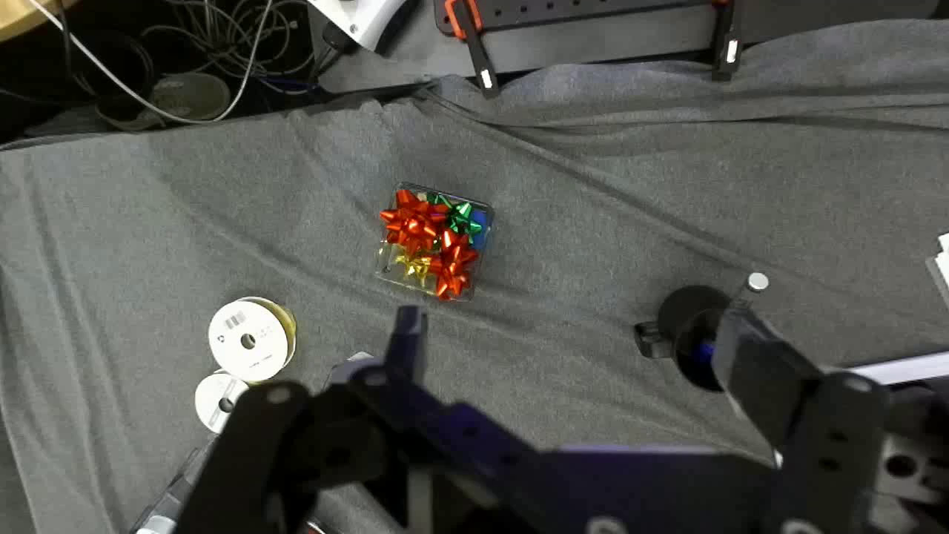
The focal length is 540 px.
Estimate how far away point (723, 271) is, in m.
0.587
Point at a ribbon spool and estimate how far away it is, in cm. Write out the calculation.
Location: (252, 331)
Endpoints: (212, 318), (291, 358)
Size in pixels = sqrt((291 - 212)^2 + (358 - 318)^2) = 89 px
Actual size ≈ 11.3 cm
Distance = focal length * actual size / size in pixels = 540 * 11.3 / 89 = 68.6 cm
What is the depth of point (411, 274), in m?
0.577
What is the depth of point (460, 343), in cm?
64.9
